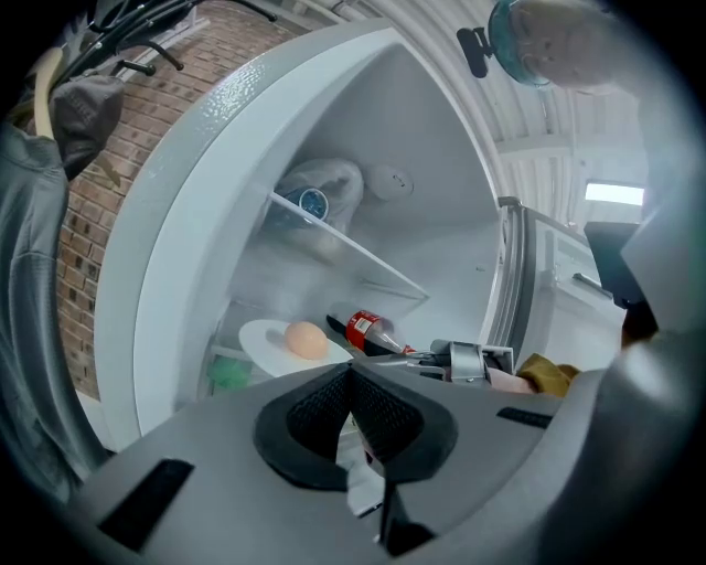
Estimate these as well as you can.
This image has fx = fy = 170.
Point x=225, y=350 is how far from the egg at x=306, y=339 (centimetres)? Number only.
10.5
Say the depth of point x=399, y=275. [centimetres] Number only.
31.8
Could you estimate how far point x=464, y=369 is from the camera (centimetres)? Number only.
11.0
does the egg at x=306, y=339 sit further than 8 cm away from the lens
Yes
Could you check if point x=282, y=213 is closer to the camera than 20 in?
Yes
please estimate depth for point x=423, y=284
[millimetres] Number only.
432
